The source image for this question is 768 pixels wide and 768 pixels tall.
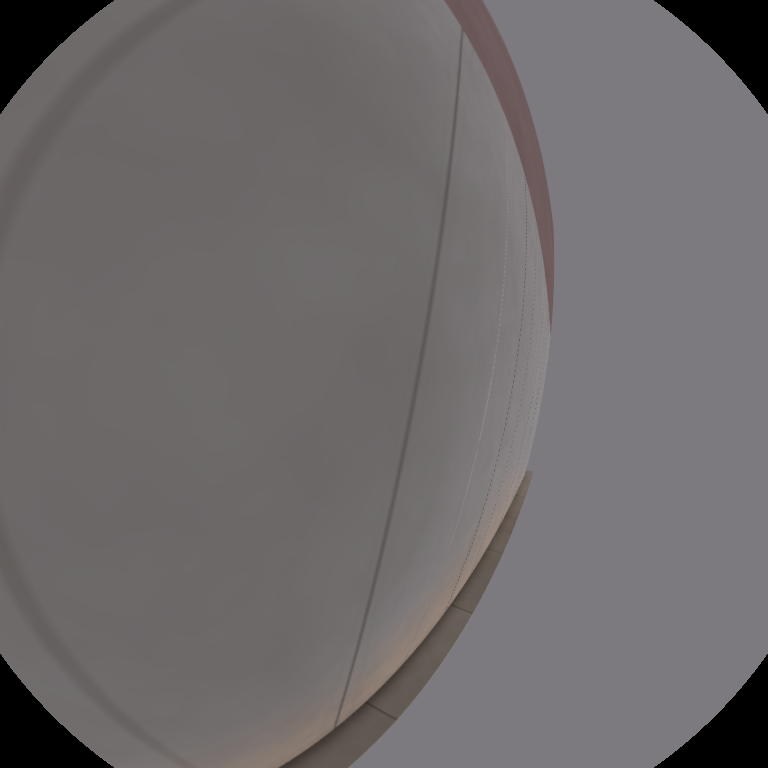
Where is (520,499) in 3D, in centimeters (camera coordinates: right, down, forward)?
(95.8, 81.1, 171.4)

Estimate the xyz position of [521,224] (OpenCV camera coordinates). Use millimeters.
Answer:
(330, -383, 549)

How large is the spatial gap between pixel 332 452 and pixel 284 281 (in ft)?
0.303

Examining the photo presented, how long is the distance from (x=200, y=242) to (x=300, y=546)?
15.6cm

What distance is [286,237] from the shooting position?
104 millimetres

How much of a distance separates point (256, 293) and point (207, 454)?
6.5 centimetres

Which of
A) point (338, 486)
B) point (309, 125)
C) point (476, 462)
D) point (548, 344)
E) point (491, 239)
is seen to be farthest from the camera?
point (548, 344)

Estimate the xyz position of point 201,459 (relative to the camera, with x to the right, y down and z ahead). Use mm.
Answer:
(-69, 29, 89)

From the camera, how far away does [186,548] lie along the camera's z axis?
8.3 centimetres

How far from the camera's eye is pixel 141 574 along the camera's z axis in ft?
0.209

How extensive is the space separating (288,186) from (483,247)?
28.7cm

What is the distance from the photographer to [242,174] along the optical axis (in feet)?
0.257

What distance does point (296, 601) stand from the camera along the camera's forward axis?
5.50 inches

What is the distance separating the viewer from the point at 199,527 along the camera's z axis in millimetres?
88

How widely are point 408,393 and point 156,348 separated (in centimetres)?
16.8

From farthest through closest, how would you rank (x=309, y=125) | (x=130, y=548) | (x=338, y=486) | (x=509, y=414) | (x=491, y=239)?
(x=509, y=414), (x=491, y=239), (x=338, y=486), (x=309, y=125), (x=130, y=548)

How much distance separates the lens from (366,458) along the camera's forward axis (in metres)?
0.179

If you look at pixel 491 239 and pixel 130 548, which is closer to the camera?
pixel 130 548

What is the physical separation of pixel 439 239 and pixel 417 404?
140mm

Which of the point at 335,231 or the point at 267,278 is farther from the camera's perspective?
the point at 335,231

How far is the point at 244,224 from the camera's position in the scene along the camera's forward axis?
0.087m

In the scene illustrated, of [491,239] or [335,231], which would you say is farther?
[491,239]

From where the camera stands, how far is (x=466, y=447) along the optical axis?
0.371 m
